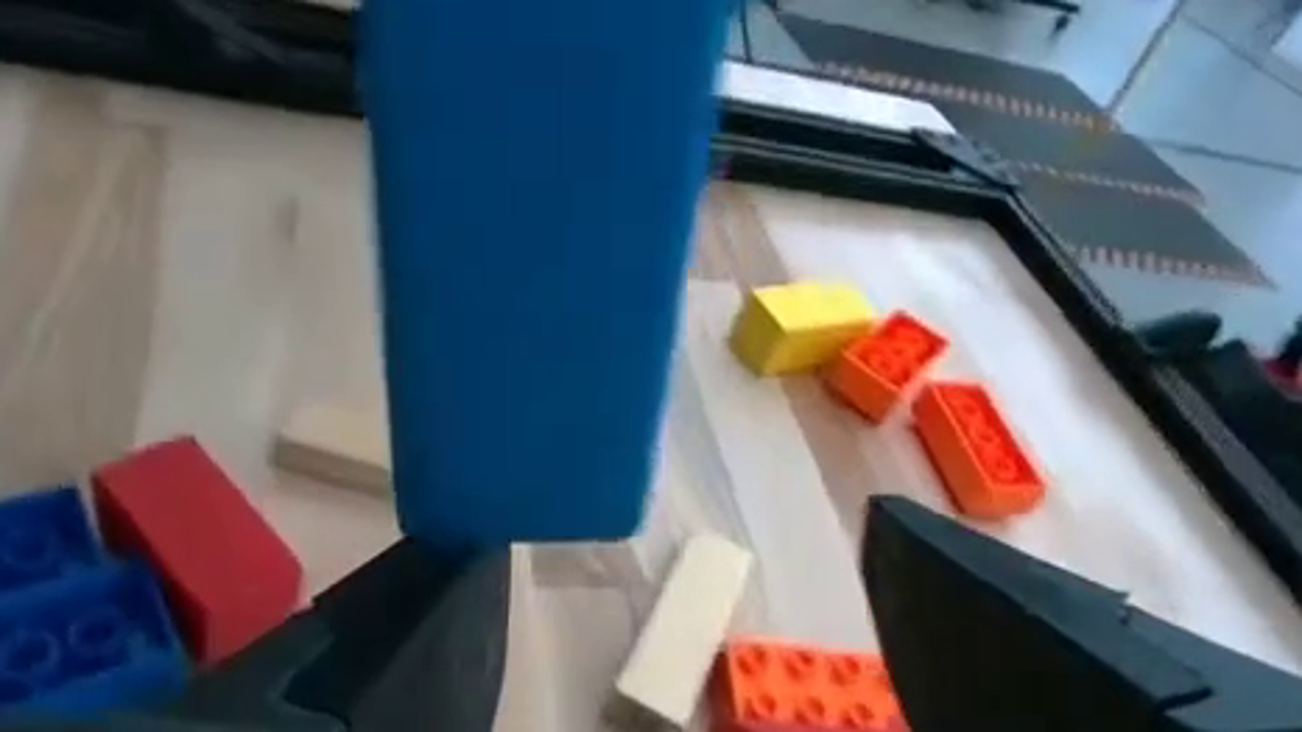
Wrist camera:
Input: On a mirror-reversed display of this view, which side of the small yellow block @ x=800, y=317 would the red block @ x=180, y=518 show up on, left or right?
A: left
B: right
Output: B
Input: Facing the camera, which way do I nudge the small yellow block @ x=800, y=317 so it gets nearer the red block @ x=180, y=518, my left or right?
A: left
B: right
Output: B
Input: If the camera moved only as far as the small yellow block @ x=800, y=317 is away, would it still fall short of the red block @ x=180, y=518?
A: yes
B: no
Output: B
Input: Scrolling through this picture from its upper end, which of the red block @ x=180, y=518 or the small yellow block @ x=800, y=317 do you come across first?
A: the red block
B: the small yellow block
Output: B
